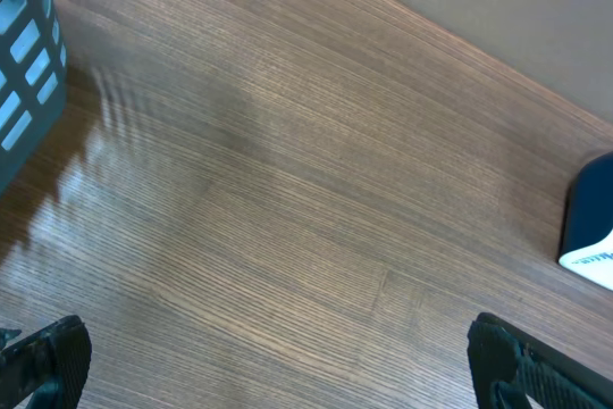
Which way, and how far, should the hand shift sideways to be centered on the white barcode scanner?
My estimate is 27.4 centimeters to the right.
What's the along-axis gap between the gripper tips and the white barcode scanner?
19.5 centimeters in the pointing direction.
